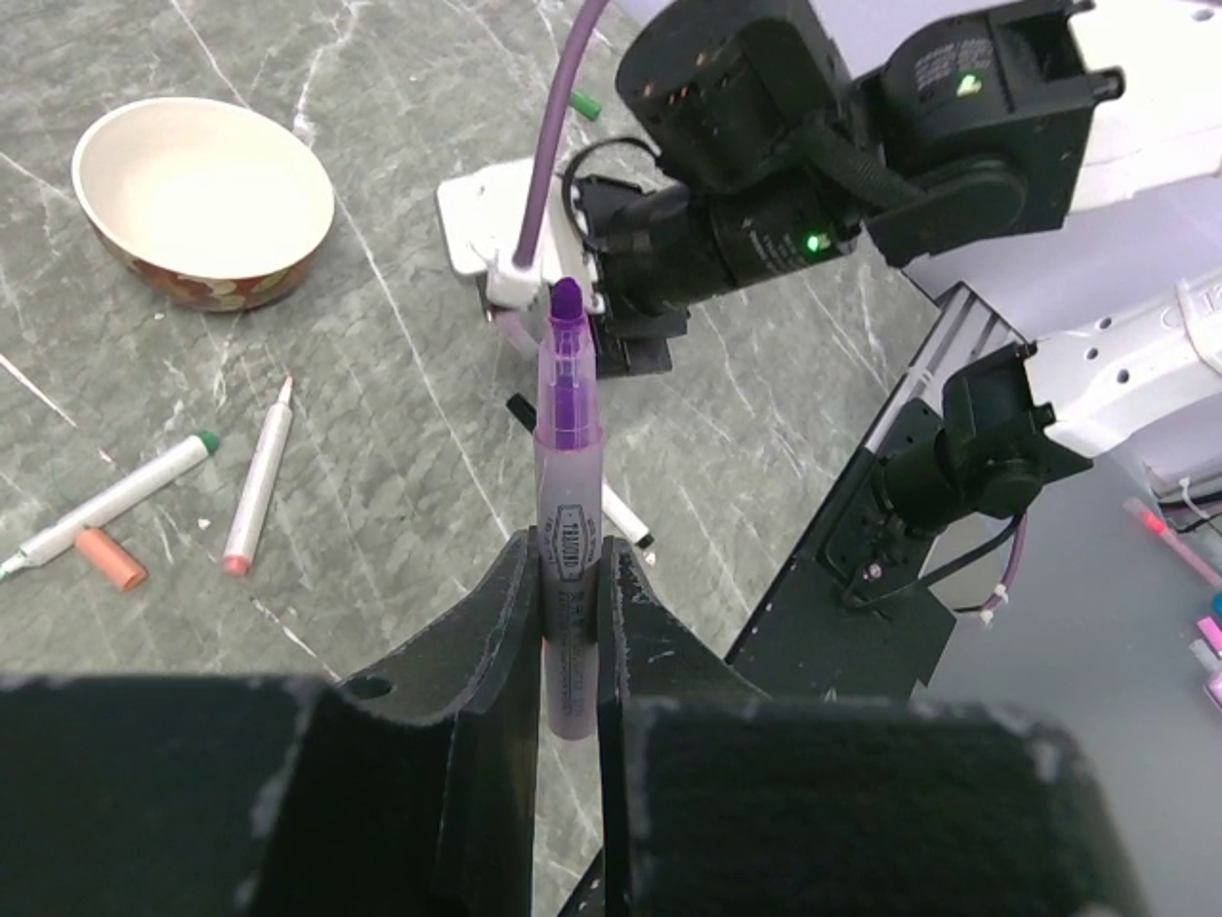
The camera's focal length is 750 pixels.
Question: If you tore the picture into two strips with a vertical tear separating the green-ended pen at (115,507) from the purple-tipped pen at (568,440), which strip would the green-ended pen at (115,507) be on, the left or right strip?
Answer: left

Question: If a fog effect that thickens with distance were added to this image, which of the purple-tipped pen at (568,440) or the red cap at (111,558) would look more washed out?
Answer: the red cap

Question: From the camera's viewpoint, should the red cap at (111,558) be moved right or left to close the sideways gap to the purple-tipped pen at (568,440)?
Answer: right

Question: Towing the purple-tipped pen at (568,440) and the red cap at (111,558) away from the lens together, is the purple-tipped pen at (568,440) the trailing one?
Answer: yes

